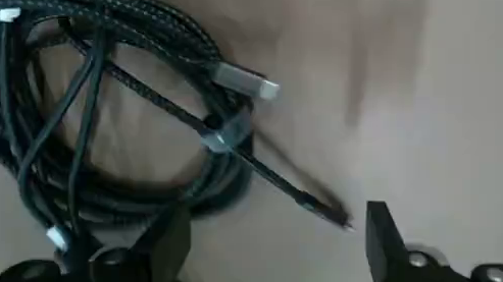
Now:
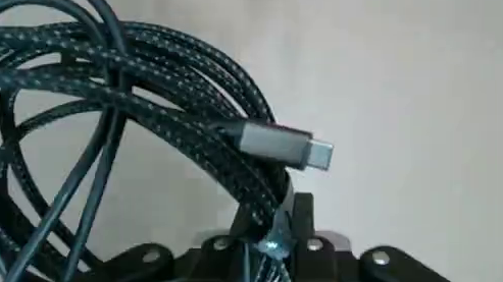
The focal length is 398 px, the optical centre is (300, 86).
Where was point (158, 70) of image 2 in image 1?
moved
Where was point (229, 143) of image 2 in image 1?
moved
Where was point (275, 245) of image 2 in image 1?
moved
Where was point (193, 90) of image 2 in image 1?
moved
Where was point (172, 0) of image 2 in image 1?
[252, 15]
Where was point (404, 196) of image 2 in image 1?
out of view
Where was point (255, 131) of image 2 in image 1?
moved
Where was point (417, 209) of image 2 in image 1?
out of view
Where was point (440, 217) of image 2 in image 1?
out of view
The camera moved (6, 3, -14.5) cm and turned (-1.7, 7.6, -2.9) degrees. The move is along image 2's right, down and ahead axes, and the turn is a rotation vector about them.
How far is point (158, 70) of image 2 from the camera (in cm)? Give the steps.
Same point in image 1: it moved, so can't triangulate
Depth by eye: about 12.5 cm
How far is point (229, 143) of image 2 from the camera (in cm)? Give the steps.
Same point in image 1: it moved, so can't triangulate
Depth by eye: about 12.5 cm
